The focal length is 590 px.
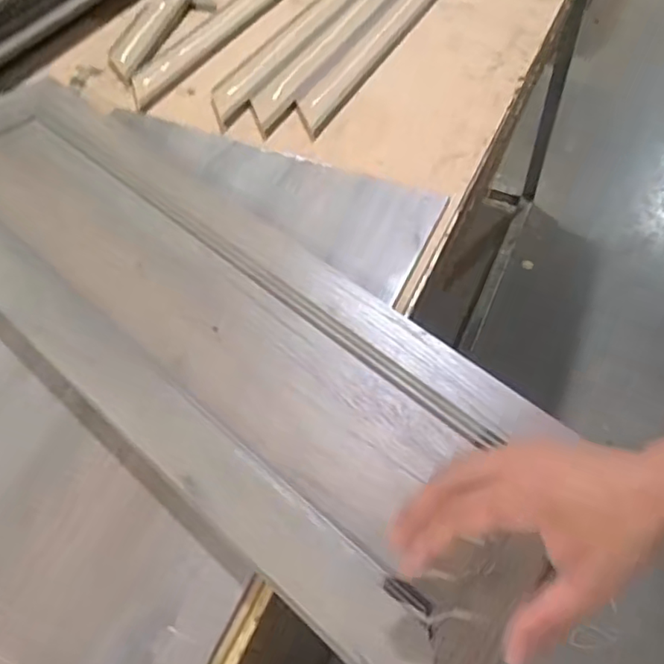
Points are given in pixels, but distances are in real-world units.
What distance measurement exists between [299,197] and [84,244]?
18.5 cm

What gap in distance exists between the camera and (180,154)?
0.60m

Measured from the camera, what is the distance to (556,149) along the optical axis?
2.29m

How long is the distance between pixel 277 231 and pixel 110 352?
16.2cm

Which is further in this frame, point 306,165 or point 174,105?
point 174,105

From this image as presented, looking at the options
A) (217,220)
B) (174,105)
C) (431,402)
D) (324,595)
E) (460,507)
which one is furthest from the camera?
(174,105)

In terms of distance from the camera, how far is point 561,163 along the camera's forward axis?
7.603 ft

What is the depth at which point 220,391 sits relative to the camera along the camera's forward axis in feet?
1.41

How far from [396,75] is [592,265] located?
134.4 centimetres

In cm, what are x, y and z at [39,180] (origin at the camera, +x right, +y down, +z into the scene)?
(-25.9, -13.6, 58.7)

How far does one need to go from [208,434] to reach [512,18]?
0.68m

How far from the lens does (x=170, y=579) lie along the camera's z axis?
0.37m

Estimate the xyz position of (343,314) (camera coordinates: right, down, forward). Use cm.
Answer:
(1.2, -1.3, 45.4)

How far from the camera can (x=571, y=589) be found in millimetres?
257

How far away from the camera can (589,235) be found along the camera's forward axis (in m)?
1.77

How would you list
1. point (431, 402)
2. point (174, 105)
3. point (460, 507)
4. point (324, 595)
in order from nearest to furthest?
point (460, 507)
point (324, 595)
point (431, 402)
point (174, 105)

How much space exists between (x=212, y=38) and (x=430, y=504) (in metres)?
0.66

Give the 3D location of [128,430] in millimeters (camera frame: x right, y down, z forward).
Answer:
(-130, 66, 410)

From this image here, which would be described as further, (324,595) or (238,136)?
(238,136)

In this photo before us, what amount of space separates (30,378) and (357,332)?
0.24 meters

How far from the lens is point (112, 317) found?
47.8 cm

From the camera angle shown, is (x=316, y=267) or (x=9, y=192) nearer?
(x=316, y=267)

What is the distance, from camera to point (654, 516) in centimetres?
25.9
